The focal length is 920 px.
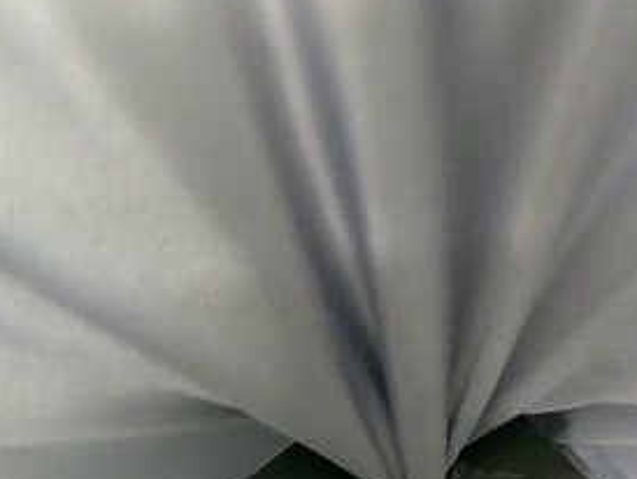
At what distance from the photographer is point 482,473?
0.084m

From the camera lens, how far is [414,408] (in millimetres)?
102

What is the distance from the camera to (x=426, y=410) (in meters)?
0.101

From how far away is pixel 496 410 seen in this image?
10.1cm
